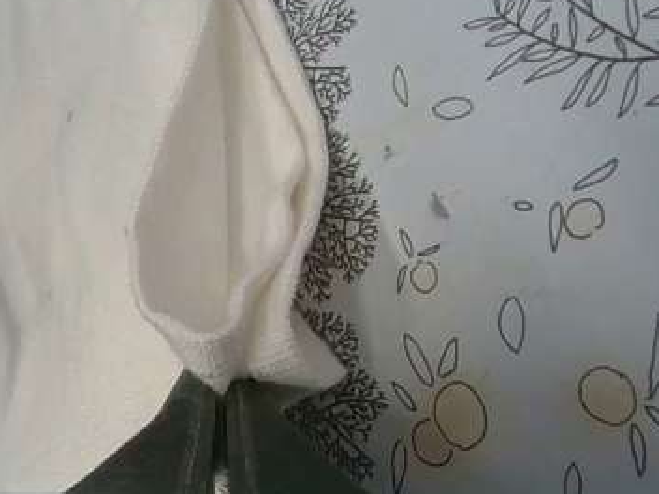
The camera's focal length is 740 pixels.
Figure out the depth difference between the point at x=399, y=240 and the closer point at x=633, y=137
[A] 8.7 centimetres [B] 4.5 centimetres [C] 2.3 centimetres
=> C
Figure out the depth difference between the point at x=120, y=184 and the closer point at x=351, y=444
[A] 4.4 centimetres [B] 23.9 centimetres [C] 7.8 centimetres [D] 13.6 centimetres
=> A
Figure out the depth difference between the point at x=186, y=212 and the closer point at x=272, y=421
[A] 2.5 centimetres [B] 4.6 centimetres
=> B
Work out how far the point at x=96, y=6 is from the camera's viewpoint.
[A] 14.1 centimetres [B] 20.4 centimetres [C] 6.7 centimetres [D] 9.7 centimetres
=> B
